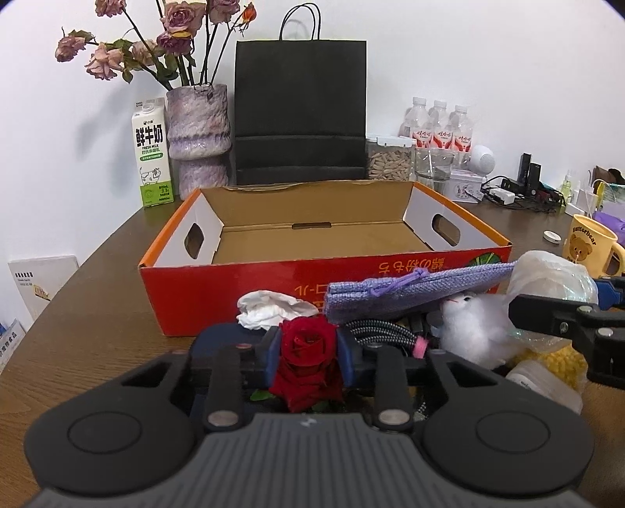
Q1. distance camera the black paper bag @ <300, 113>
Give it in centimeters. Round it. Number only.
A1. 51

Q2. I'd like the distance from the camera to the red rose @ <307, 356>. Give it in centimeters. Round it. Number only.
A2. 15

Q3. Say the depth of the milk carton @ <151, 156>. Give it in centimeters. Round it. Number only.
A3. 52

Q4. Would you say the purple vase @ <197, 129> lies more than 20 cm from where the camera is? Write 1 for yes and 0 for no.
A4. 1

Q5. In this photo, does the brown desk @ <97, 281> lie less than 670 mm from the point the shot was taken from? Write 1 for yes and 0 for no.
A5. 1

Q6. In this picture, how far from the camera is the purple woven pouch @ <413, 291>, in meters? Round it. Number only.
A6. 0.17

